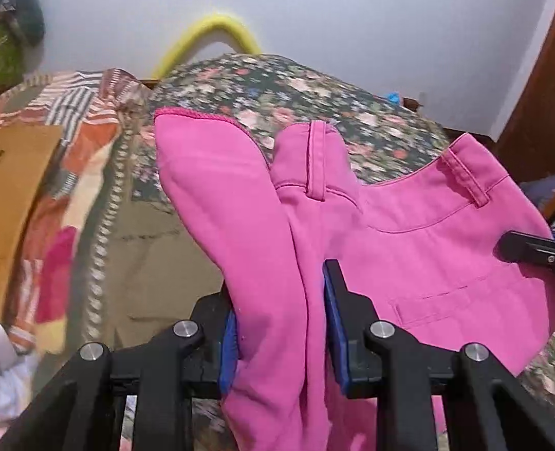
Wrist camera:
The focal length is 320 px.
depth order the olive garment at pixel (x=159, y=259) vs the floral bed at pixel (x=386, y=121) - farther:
The floral bed.
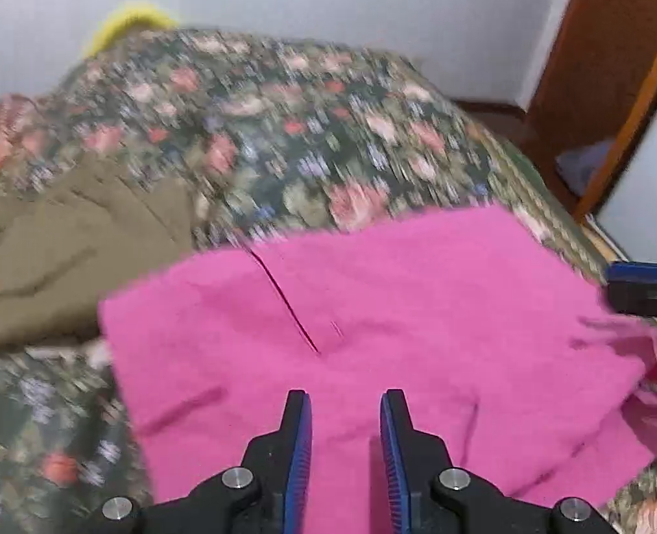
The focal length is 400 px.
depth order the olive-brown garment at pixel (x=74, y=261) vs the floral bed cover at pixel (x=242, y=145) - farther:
The floral bed cover.
